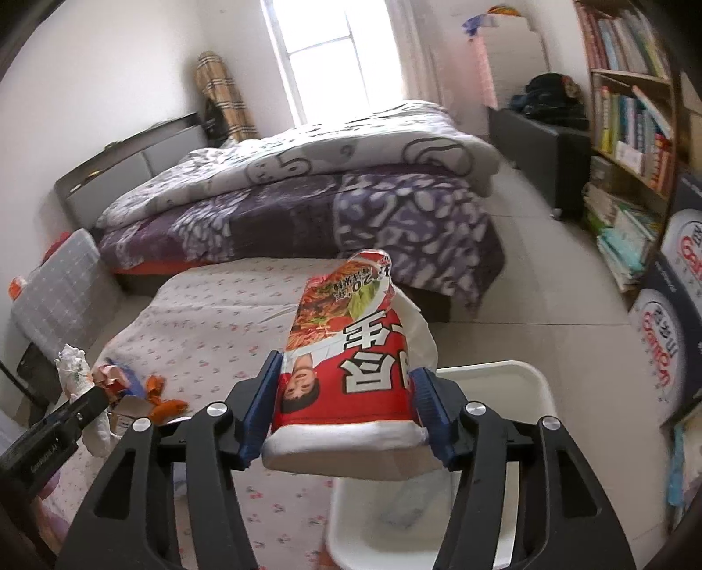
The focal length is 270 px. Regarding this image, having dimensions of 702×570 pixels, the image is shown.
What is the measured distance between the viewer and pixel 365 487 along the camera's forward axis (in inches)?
8.92

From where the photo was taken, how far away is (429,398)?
84 millimetres

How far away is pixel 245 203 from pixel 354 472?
0.647m

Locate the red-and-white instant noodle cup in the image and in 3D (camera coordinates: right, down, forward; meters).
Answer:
[351, 373], at (0.002, 0.028, 0.090)

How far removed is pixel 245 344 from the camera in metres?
0.368

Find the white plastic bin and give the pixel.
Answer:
[518, 377]

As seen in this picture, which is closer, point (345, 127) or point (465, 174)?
point (465, 174)

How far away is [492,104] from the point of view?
1.360m

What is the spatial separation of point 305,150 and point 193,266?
46.2 cm

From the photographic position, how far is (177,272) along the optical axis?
0.773 meters

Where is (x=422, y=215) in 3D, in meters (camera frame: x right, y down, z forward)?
(0.130, -0.128, 0.433)

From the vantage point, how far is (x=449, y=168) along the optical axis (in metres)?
0.488

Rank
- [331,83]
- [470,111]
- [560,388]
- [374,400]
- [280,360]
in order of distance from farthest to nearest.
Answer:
[331,83] → [470,111] → [560,388] → [280,360] → [374,400]

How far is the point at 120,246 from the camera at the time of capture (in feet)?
2.950

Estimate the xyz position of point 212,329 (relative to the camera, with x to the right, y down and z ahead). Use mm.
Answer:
(-221, 64, 407)

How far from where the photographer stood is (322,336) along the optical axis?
10.8 centimetres

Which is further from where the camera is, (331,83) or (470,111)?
(331,83)

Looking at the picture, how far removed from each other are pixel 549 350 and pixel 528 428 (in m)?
0.621

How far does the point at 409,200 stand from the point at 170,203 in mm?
922
